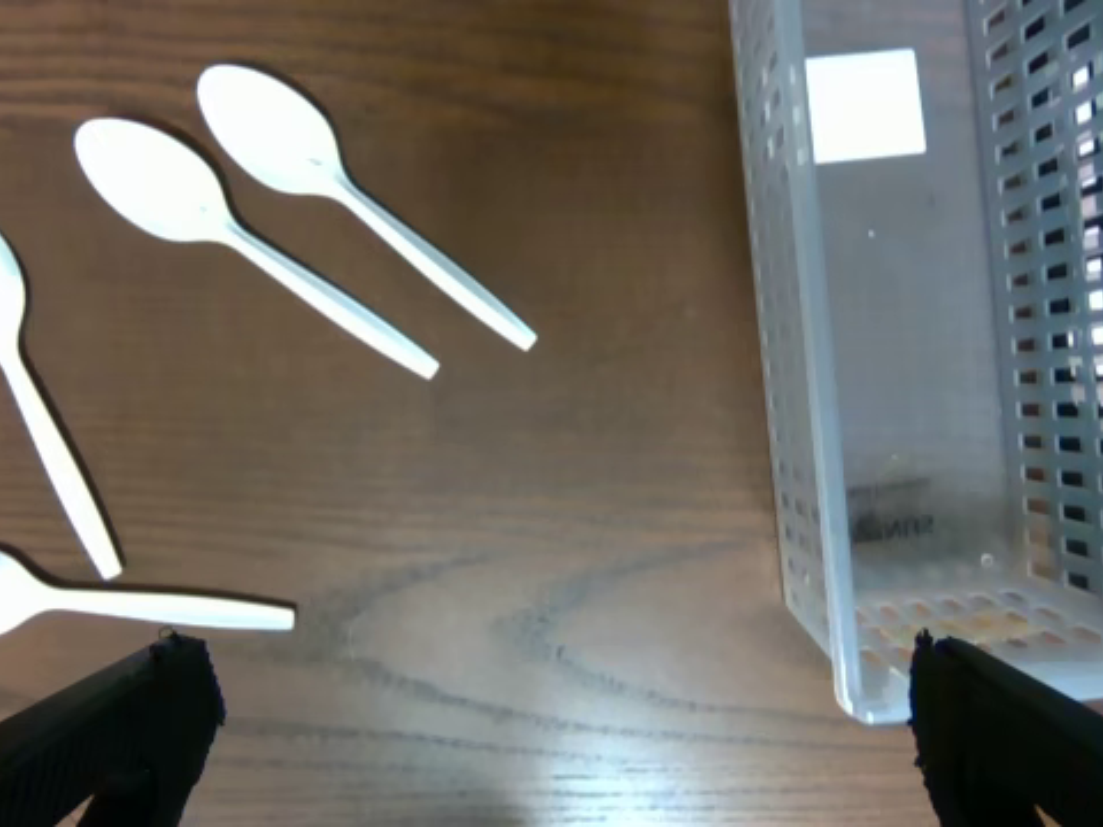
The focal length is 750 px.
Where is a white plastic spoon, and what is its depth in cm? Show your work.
Position in the image: (152, 180)
Edges: (78, 130), (435, 368)
Size in pixels = sqrt((435 - 78)^2 + (368 - 130)^2) = 429 px
Actual size: about 17.6 cm
Depth = focal length * actual size / size in pixels = 750 * 17.6 / 429 = 30.8 cm
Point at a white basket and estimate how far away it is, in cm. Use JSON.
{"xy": [980, 265], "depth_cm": 32.1}
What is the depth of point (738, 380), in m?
0.320
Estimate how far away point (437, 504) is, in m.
0.316
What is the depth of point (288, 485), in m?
0.313
